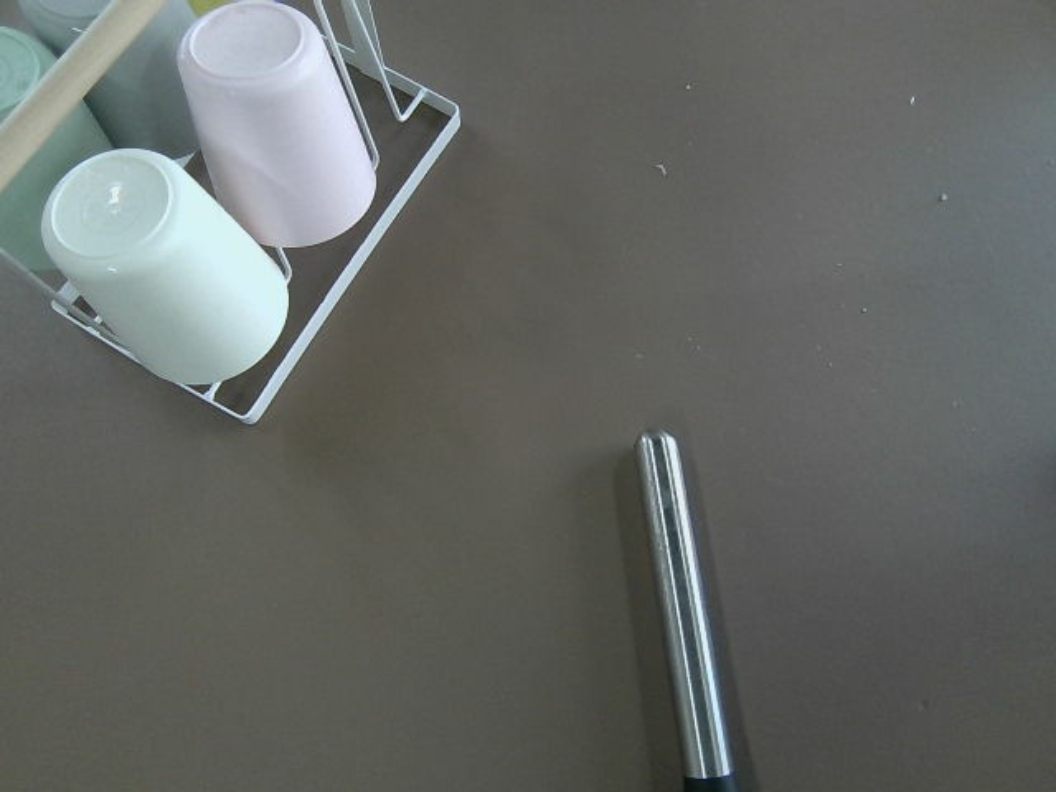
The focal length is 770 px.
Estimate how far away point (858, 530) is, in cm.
42.1
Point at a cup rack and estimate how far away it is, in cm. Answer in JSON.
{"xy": [408, 136], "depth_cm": 47.3}
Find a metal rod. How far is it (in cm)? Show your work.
Pixel: (690, 655)
Edge pixels: (663, 608), (704, 602)
Size in pixels = √((704 − 663)² + (608 − 602)²) = 41 px
Physical size ≈ 2.1 cm
Distance = focal length × physical size / size in pixels = 770 × 2.1 / 41 = 39.4 cm
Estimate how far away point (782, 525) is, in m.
0.42
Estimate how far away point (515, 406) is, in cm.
43.2
